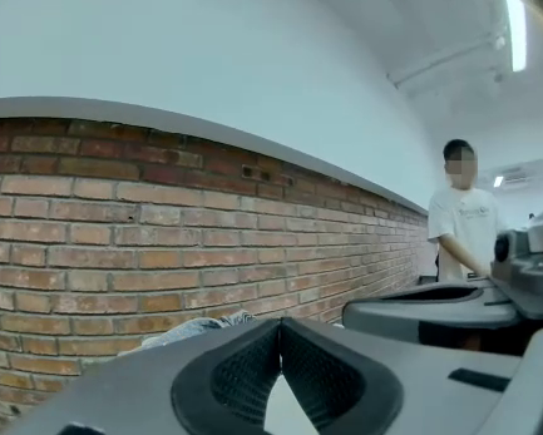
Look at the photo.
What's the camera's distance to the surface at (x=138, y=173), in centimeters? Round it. 45
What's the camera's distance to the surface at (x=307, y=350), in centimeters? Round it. 7
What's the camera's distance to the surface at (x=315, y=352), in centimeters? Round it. 7
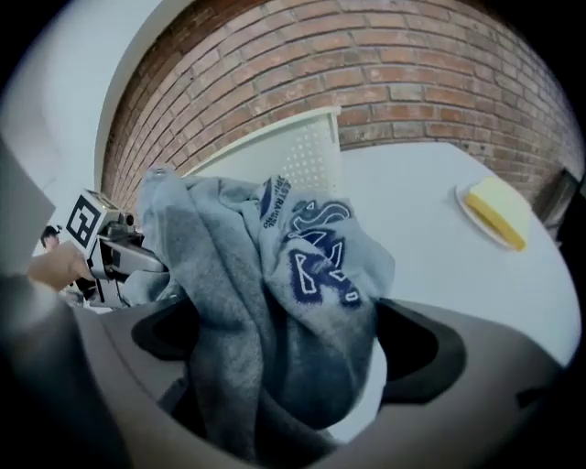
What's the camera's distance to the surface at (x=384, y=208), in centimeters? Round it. 24
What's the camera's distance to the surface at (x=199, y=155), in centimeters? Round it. 48
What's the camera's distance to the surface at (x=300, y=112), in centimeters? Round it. 33
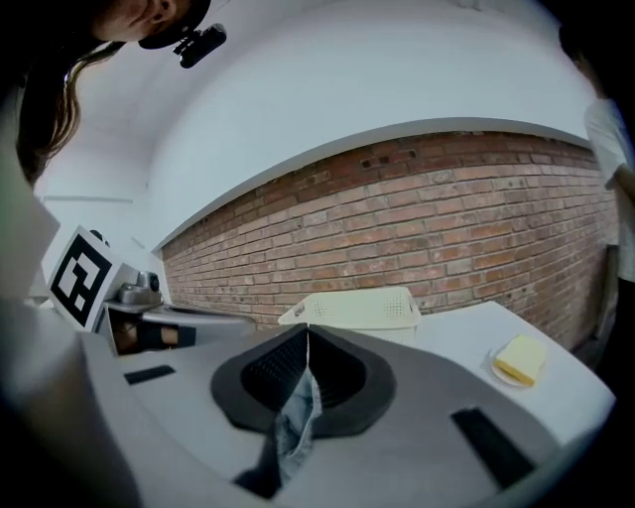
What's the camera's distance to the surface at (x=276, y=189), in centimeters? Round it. 69
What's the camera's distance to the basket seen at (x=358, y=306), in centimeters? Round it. 53
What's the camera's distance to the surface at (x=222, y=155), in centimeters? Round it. 60
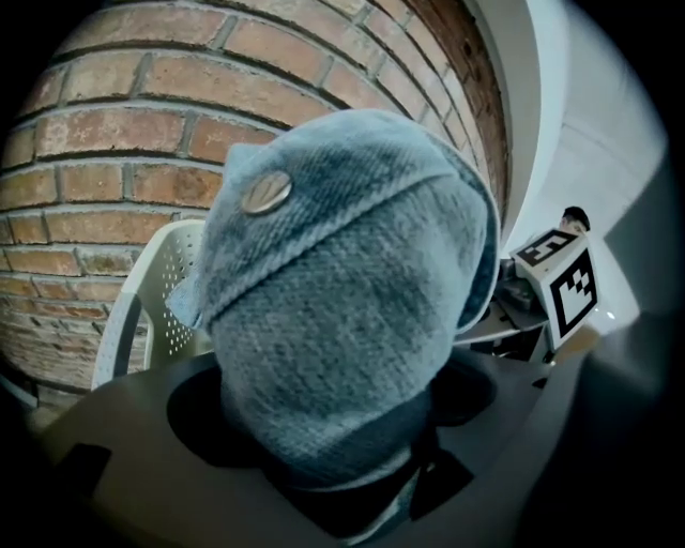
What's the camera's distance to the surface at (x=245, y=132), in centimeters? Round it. 13
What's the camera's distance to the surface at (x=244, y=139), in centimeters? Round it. 13
